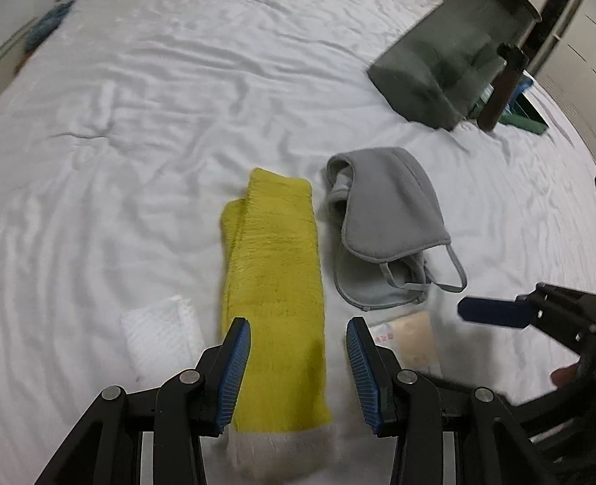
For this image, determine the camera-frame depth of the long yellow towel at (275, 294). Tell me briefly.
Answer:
151 mm or so.
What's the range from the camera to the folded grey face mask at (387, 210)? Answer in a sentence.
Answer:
I'd estimate 172 mm.
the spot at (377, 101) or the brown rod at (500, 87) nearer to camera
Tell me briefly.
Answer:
Closer: the brown rod at (500, 87)
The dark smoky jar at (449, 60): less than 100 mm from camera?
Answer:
No.
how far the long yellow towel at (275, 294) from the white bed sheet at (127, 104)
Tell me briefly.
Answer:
approx 266 mm
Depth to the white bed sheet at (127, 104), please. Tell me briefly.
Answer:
230 mm, roughly.
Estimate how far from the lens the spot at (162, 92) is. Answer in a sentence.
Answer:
It's roughly 243 mm from the lens.
